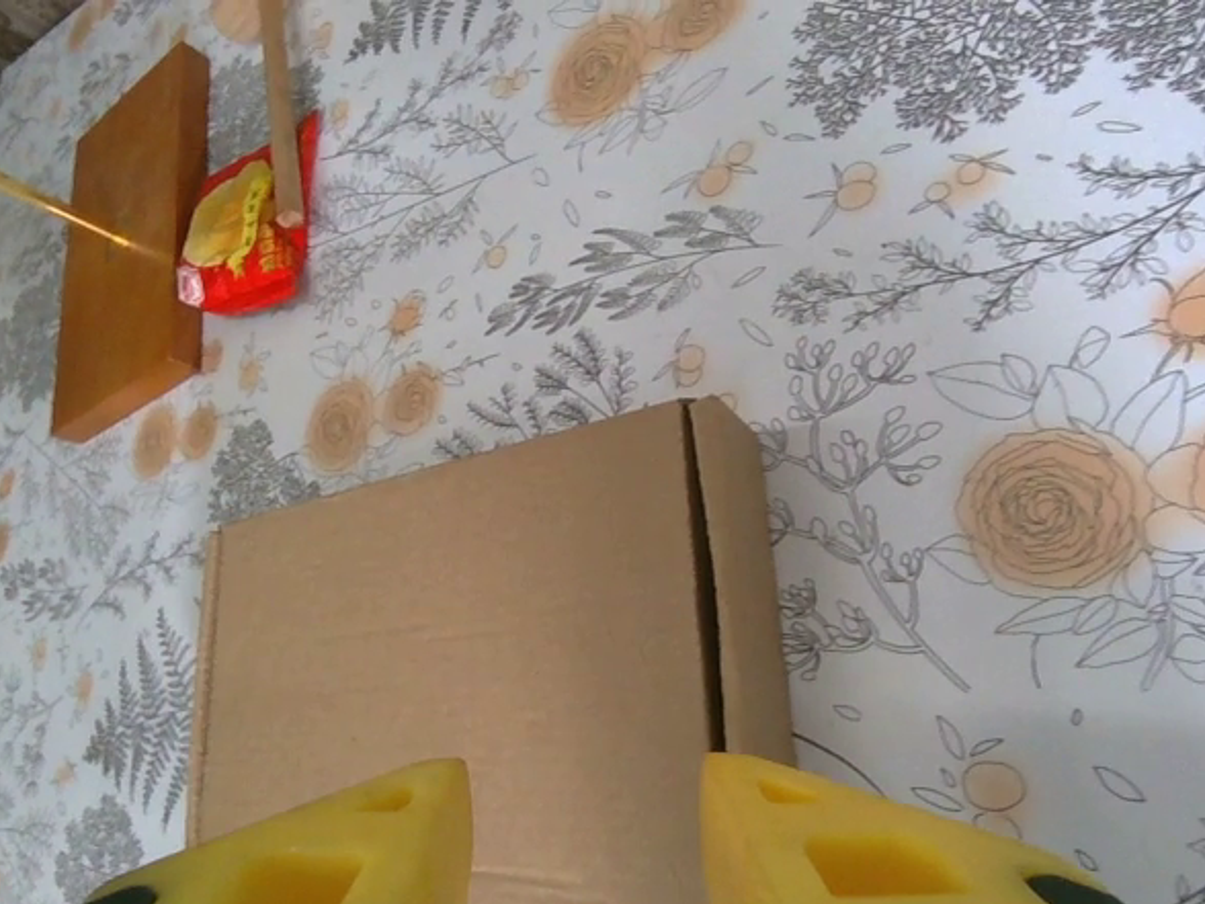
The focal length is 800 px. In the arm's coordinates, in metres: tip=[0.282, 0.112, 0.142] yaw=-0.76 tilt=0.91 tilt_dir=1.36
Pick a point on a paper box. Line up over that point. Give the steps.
Paper box: pixel (550, 609)
Spot straight below the gripper: (874, 760)
Gap right in the image: about -0.066 m
Gap up in the image: about 0.039 m
Image right, in the arm's axes = (cos(yaw), sin(yaw)) = (cos(-0.76), sin(-0.76)) = (0.725, -0.689)
Image up, in the arm's axes = (-sin(yaw), cos(yaw)) = (0.689, 0.725)
Move = gap right * image right + gap up * image up = -0.066 * (0.725, -0.689) + 0.039 * (0.689, 0.725) = (-0.021, 0.074) m
Goal = tip + move = (0.282, 0.112) + (-0.021, 0.074) = (0.261, 0.186) m
Distance to move = sqrt((-0.021)^2 + 0.074^2) = 0.077 m
Already lined up (within 0.02 m)? 0.077 >= 0.02, so no
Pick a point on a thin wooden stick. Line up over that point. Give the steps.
Thin wooden stick: pixel (289, 206)
Spot straight below the gripper: (874, 760)
Gap right in the image: about -0.221 m
Gap up in the image: about 0.238 m
Image right, in the arm's axes = (cos(yaw), sin(yaw)) = (cos(-0.76), sin(-0.76)) = (0.725, -0.689)
Image up, in the arm's axes = (-sin(yaw), cos(yaw)) = (0.689, 0.725)
Move = gap right * image right + gap up * image up = -0.221 * (0.725, -0.689) + 0.238 * (0.689, 0.725) = (0.004, 0.325) m
Goal = tip + move = (0.282, 0.112) + (0.004, 0.325) = (0.286, 0.437) m
Distance to move = sqrt(0.004^2 + 0.325^2) = 0.325 m
Already lined up (within 0.02 m)? 0.325 >= 0.02, so no
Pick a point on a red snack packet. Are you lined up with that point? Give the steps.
Red snack packet: pixel (244, 261)
Spot straight below the gripper: (874, 760)
Gap right in the image: about -0.250 m
Gap up in the image: about 0.219 m
Image right, in the arm's axes = (cos(yaw), sin(yaw)) = (cos(-0.76), sin(-0.76)) = (0.725, -0.689)
Image up, in the arm's axes = (-sin(yaw), cos(yaw)) = (0.689, 0.725)
Move = gap right * image right + gap up * image up = -0.250 * (0.725, -0.689) + 0.219 * (0.689, 0.725) = (-0.030, 0.331) m
Goal = tip + move = (0.282, 0.112) + (-0.030, 0.331) = (0.252, 0.443) m
Distance to move = sqrt((-0.030)^2 + 0.331^2) = 0.332 m
Lined up (within 0.02 m)? 0.332 >= 0.02, so no
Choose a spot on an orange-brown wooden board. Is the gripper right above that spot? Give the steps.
Orange-brown wooden board: pixel (130, 339)
Spot straight below the gripper: (874, 760)
Gap right in the image: about -0.350 m
Gap up in the image: about 0.210 m
Image right, in the arm's axes = (cos(yaw), sin(yaw)) = (cos(-0.76), sin(-0.76)) = (0.725, -0.689)
Image up, in the arm's axes = (-sin(yaw), cos(yaw)) = (0.689, 0.725)
Move = gap right * image right + gap up * image up = -0.350 * (0.725, -0.689) + 0.210 * (0.689, 0.725) = (-0.109, 0.393) m
Goal = tip + move = (0.282, 0.112) + (-0.109, 0.393) = (0.173, 0.505) m
Distance to move = sqrt((-0.109)^2 + 0.393^2) = 0.408 m
Lined up (within 0.02 m)? 0.408 >= 0.02, so no
